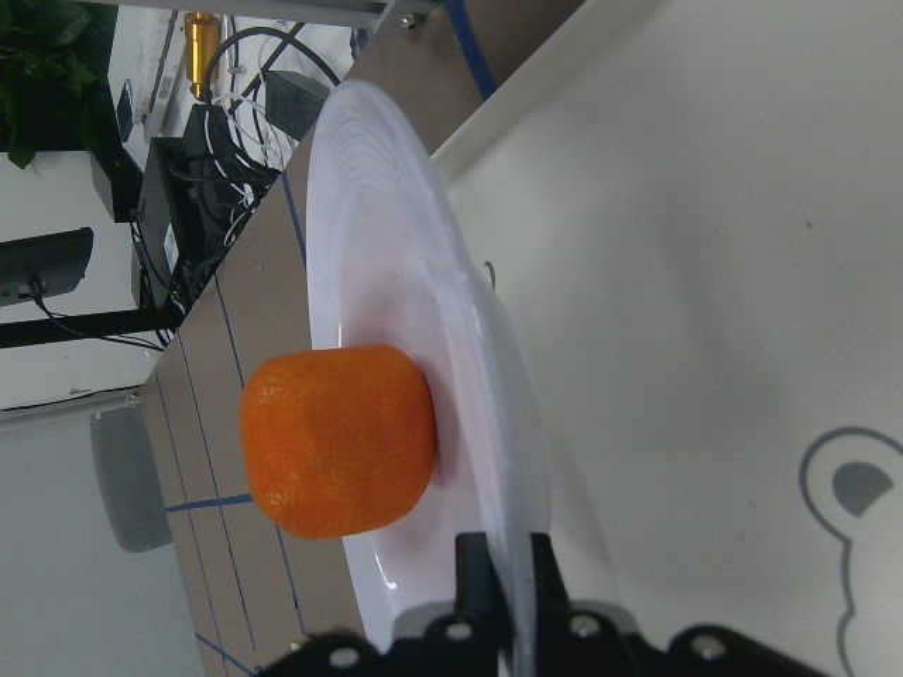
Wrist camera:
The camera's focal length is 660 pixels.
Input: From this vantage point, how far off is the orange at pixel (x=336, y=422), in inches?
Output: 9.0in
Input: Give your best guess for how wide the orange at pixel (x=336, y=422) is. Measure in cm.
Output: 7.0cm
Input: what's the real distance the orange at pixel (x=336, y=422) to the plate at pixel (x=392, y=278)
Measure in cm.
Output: 5.7cm
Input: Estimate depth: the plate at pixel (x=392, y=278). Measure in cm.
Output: 24.5cm
